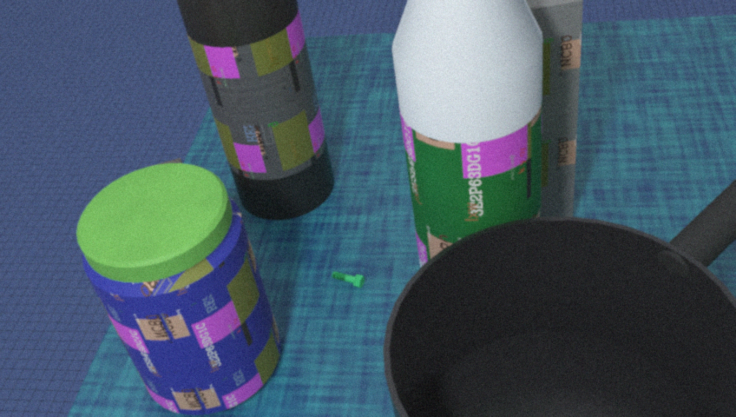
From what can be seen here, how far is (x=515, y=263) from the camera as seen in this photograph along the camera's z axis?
1.510 feet

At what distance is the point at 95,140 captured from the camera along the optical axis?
1.867 metres

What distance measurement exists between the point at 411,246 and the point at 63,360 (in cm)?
100.6

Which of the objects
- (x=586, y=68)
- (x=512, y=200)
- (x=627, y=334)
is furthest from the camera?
(x=586, y=68)

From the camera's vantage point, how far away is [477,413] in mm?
462

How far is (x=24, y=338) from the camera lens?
143.6 cm

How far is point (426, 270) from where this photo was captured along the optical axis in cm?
42.6

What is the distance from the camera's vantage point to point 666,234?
55.0 centimetres

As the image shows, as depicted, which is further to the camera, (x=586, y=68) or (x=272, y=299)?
(x=586, y=68)

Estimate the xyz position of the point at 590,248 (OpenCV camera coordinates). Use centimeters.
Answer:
(12.2, 2.2, 44.7)

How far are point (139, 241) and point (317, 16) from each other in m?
1.821

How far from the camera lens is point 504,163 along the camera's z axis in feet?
1.385

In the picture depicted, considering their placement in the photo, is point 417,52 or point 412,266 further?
point 412,266

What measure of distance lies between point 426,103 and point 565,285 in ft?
0.475

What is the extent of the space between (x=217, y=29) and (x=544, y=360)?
0.283m

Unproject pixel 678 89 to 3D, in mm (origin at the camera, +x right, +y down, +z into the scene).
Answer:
(255, -98, 668)

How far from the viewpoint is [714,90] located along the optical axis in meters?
0.660
